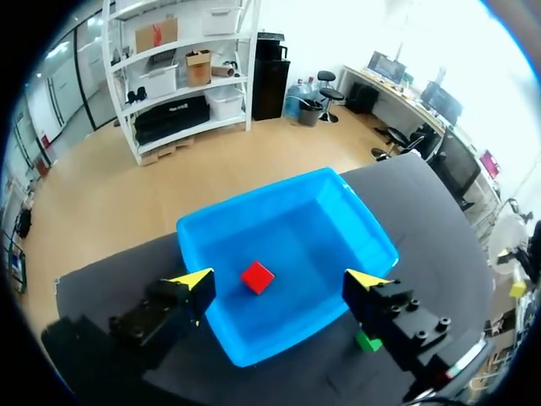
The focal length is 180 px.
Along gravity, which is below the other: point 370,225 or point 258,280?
Point 258,280 is lower.
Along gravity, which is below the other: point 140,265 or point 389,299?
Point 140,265 is lower.
